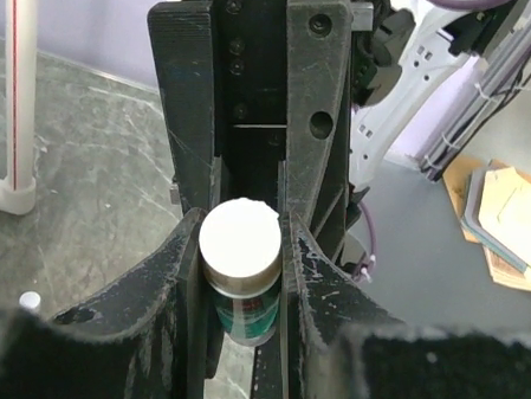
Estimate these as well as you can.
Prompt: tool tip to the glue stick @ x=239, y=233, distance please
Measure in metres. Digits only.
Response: 0.04

